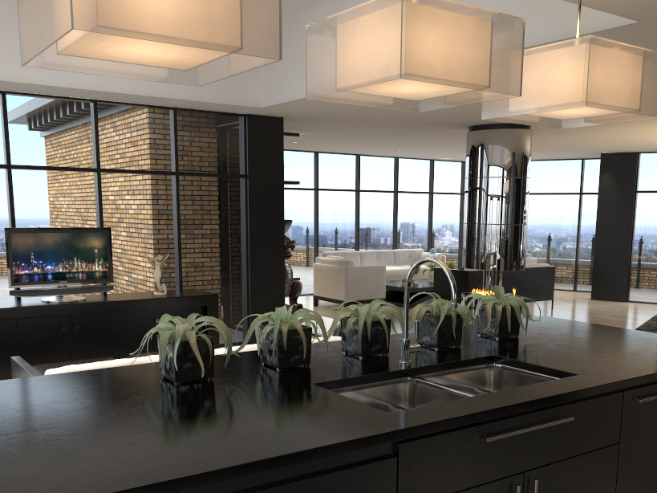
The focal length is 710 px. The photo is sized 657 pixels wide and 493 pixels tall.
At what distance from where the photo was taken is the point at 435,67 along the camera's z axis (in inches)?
90.5

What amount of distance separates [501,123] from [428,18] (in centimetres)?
708

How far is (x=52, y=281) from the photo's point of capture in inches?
277

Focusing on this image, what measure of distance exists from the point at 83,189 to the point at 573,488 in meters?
6.50

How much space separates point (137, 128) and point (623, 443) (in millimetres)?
6636

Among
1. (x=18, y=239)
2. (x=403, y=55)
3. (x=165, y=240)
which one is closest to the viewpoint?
(x=403, y=55)

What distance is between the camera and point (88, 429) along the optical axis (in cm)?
186

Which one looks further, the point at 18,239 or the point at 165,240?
the point at 165,240

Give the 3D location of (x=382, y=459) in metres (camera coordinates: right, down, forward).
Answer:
(0.14, 0.57, 1.83)

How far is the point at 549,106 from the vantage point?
9.39 ft

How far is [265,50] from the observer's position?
1.97 m

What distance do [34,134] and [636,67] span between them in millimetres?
6144

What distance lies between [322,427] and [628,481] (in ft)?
4.36

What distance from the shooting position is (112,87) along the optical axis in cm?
716

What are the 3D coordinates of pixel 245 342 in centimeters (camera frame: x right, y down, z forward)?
(-31, 35, 259)

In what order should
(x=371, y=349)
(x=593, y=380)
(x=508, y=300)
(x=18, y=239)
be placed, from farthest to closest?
(x=18, y=239) → (x=508, y=300) → (x=371, y=349) → (x=593, y=380)

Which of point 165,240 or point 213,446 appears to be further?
point 165,240

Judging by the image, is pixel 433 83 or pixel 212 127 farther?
pixel 212 127

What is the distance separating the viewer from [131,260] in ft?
26.1

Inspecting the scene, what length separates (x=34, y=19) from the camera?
198cm

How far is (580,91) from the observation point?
9.00ft

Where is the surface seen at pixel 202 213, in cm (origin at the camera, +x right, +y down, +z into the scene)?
(-146, -36, 841)

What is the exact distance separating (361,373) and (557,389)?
0.68 meters
